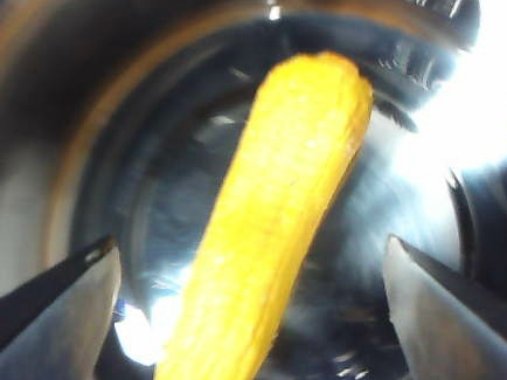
For a straight-on approach to the corn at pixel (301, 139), what lateral and vertical repositioning does the gripper need first?
0.016 m to the right; 0.014 m up
Robot self-check: advance 0.02 m in gripper direction; still short of the corn?
(A) Yes
(B) No
A
